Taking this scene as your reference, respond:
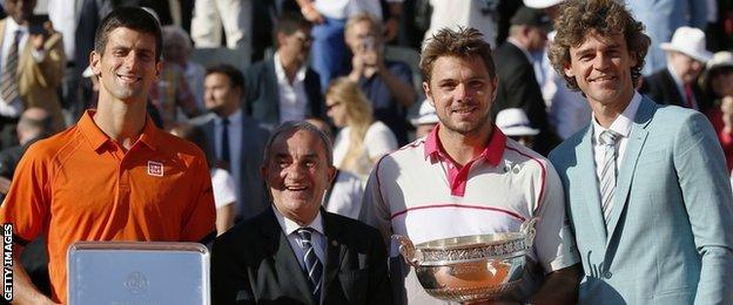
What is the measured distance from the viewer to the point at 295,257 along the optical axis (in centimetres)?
678

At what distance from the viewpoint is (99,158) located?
6.67m

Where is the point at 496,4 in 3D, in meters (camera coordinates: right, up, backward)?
(1.02, 1.17, -13.44)

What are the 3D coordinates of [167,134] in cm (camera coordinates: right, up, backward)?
(-80, 7, -691)

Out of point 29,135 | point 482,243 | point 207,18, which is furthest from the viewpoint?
point 207,18

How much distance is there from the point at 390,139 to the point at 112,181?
5.22m

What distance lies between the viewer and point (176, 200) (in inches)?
265

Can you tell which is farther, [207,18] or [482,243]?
[207,18]

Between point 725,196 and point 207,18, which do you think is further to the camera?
point 207,18

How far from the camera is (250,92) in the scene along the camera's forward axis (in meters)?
13.1

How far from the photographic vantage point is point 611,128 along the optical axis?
689 cm

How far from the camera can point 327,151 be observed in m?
6.98

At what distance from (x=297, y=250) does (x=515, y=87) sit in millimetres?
5304

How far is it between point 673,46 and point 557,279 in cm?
638

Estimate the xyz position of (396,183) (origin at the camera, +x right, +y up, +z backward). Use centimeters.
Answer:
(12, -13, -698)

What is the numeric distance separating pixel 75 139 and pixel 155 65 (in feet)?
1.42

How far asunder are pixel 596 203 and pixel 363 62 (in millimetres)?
6131

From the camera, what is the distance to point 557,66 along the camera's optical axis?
7.13m

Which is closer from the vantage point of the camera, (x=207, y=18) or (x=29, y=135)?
(x=29, y=135)

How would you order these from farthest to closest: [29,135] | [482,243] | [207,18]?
[207,18] → [29,135] → [482,243]

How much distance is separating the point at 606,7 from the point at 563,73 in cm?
36

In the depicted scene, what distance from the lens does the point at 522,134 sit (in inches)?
446

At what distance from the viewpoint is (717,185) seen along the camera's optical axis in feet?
21.7
